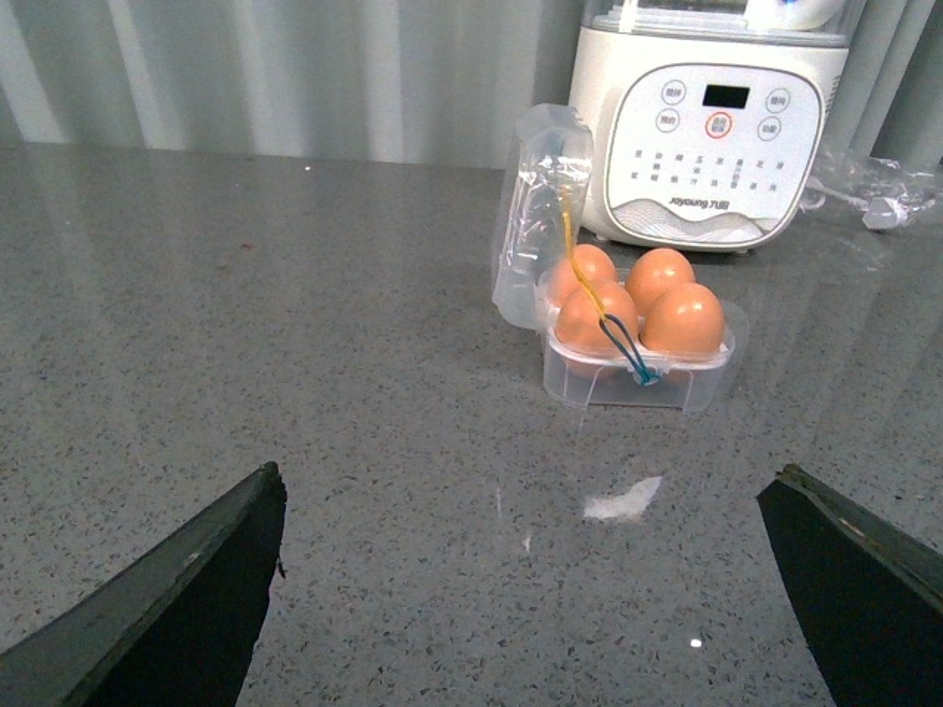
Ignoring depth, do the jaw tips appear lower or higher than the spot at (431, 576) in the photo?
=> Higher
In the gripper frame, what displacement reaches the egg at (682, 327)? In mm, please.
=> 100 mm right / 66 mm down / 192 mm forward
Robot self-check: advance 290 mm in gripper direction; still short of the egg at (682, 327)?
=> No
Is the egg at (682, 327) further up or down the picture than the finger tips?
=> Up
